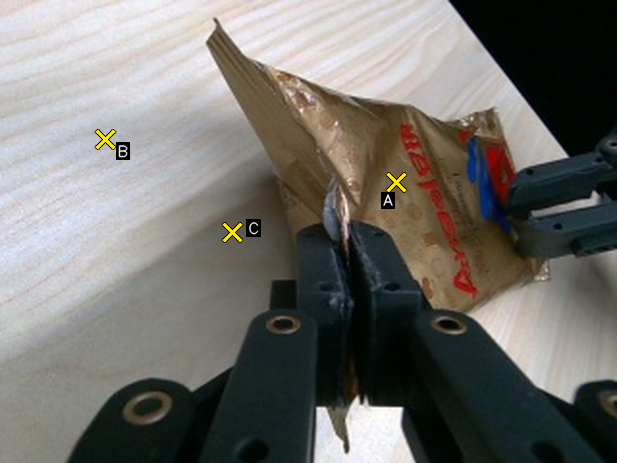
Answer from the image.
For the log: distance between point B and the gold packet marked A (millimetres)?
87 millimetres
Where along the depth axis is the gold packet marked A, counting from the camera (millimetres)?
130 millimetres
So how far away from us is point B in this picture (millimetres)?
119 millimetres
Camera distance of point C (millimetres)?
131 millimetres
